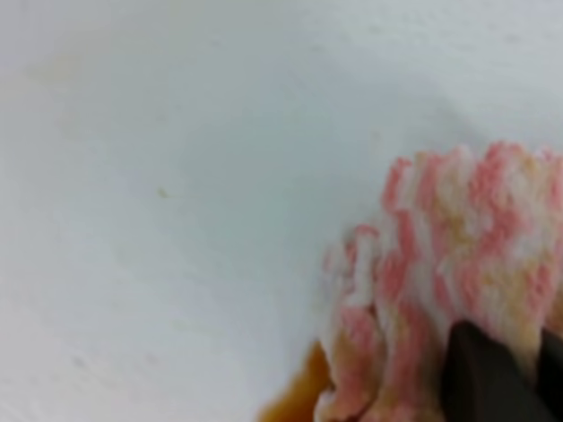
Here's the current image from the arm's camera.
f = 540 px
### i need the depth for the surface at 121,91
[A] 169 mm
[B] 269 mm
[A] 169 mm

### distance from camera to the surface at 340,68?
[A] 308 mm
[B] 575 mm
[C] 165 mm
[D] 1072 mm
[C] 165 mm

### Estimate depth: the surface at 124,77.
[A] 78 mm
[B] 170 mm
[B] 170 mm

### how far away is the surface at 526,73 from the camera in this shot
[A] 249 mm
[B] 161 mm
[B] 161 mm

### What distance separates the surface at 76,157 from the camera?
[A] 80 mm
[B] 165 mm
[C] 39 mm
[B] 165 mm

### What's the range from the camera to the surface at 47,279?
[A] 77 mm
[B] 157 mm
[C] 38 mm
[B] 157 mm

